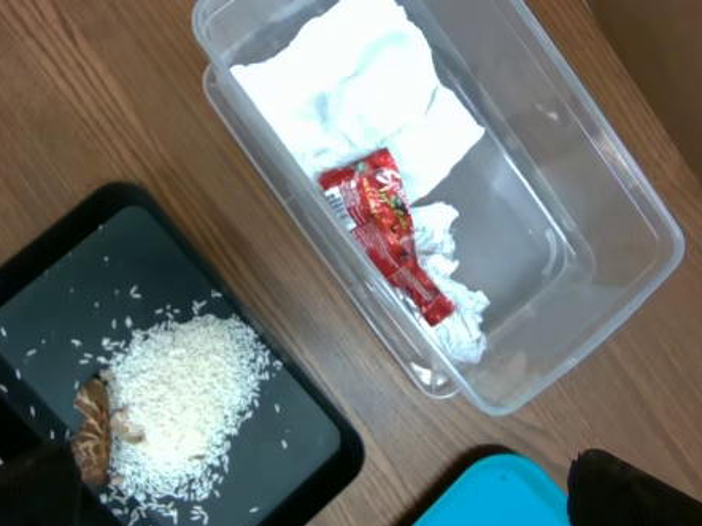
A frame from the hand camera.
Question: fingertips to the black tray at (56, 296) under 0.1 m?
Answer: No.

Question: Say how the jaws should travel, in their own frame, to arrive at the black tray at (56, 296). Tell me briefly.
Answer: Shift 0.200 m left, 0.099 m down and 0.264 m forward.

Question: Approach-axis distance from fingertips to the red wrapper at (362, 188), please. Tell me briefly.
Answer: 0.300 m or so.

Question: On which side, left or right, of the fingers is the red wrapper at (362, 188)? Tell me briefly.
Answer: Right.

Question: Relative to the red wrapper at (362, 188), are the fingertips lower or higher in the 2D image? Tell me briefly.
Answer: The fingertips are lower in the 2D image.

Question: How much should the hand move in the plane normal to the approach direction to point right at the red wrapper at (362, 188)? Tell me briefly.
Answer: The gripper should go 0.025 m right and 0.028 m down.

